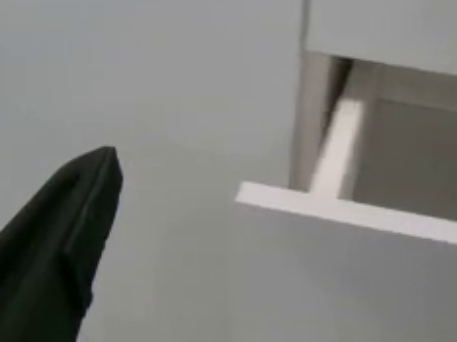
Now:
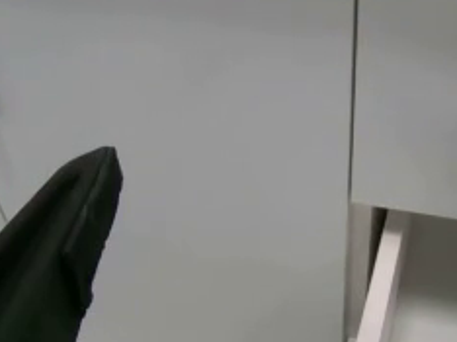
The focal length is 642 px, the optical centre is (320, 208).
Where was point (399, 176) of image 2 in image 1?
[366, 5]
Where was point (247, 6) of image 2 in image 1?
out of view
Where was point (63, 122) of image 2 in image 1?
out of view
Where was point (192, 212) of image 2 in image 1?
[103, 68]
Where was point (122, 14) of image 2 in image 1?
out of view
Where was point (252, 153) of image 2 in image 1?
out of view
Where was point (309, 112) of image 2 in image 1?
out of view
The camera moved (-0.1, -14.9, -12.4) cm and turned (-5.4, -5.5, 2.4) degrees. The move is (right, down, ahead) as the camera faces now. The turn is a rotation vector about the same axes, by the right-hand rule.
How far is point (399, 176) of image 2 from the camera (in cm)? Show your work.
Match in image 1: (366, 5)
Lens distortion: small
With the camera's turn undone = (366, 5) rotated by (5.4, 5.5, -2.4) degrees = (421, -70)
Shift in y = -70 - 176 = -246 px
Pixels from centre = -70 - 208 = -278 px
Depth = (focal length · move down - pixels from centre · move ahead) / shift = (642 · (-14.9) - (-278) · (-12.4)) / (-246) = (-9565.8 - 3447.2) / (-246) = -13013 / (-246) = 52.9 cm
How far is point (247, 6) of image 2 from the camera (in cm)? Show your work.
Match in image 1: out of view, so can't triangulate
Depth by eye ≈ 45.7 cm
